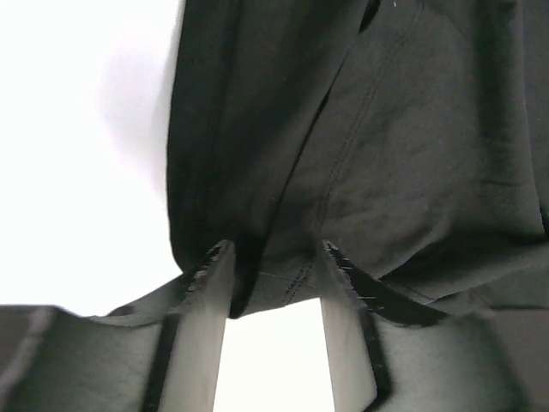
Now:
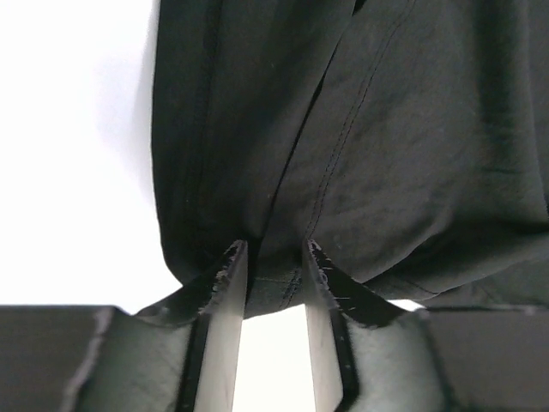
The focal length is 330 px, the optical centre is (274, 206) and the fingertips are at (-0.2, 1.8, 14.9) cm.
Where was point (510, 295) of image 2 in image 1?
[507, 303]
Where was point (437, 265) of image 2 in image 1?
[436, 275]
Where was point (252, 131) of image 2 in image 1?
[261, 140]
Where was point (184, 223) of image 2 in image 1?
[193, 223]
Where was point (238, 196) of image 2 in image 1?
[244, 198]
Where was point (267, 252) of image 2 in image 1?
[272, 250]
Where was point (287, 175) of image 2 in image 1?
[293, 179]
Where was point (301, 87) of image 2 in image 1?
[308, 99]
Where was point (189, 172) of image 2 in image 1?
[201, 176]
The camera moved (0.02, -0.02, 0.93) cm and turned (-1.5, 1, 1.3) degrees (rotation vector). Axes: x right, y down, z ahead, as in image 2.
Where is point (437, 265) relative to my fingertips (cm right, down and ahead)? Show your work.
Match in image 1: (436, 275)
Lens distortion: small
Corrected for the turn = (436, 275) rotated by (1.5, -1, -1.3) degrees = (430, 262)
Parallax in x = 430 - 437 = -7 px, too small to triangulate
Depth ~ 17.9 cm
Right of the camera ~ 9.0 cm
Down from the camera ~ 3.3 cm
Offset = (right, down, depth) - fingertips = (9.0, 3.3, 17.9) - (-0.2, 1.8, 14.9) = (9.2, 1.5, 3.0) cm
If I closed now, would that point be between the fingertips? no
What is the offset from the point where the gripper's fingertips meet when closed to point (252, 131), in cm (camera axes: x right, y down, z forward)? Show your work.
Match in image 1: (261, 140)
Lens distortion: small
Corrected for the turn = (261, 140) rotated by (1.5, -1, -1.3) degrees = (254, 131)
Parallax in x = 254 - 252 = 2 px, too small to triangulate
Depth ~ 13.6 cm
Right of the camera = (x - centre x) * depth / focal length = (252 - 274) * 13.6 / 330 = -0.9 cm
Down from the camera = (y - centre y) * depth / focal length = (131 - 206) * 13.6 / 330 = -3.1 cm
Offset = (right, down, depth) - fingertips = (-0.9, -3.1, 13.6) - (-0.2, 1.8, 14.9) = (-0.7, -4.9, -1.3) cm
If I closed now, would that point be between the fingertips? no
